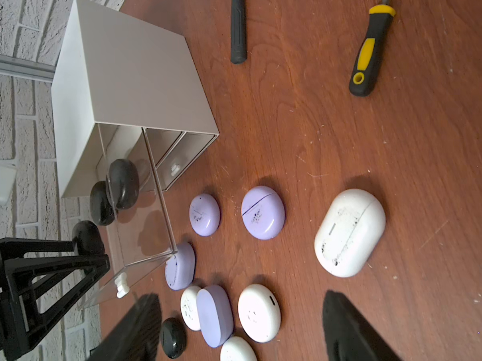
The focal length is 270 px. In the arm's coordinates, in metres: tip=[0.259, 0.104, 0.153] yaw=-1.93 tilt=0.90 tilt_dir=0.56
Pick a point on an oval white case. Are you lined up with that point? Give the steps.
Oval white case: pixel (349, 232)
Going straight down, the gripper lands at: (377, 240)
Error right in the picture ≈ -0.015 m
Error up in the picture ≈ 0.004 m
Picture right, in the arm's axes = (cos(yaw), sin(yaw)) = (cos(-1.93), sin(-1.93)) = (-0.352, -0.936)
Picture up, in the arm's axes = (-sin(yaw), cos(yaw)) = (0.936, -0.352)
Move = error right × picture right + error up × picture up = -0.015 × (-0.352, -0.936) + 0.004 × (0.936, -0.352) = (0.009, 0.013) m
Target = tip + move = (0.259, 0.104) + (0.009, 0.013) = (0.268, 0.117) m
Length of the move = √(0.009² + 0.013²) = 0.016 m
Lined up (within 0.02 m)? 0.016 < 0.02, so yes
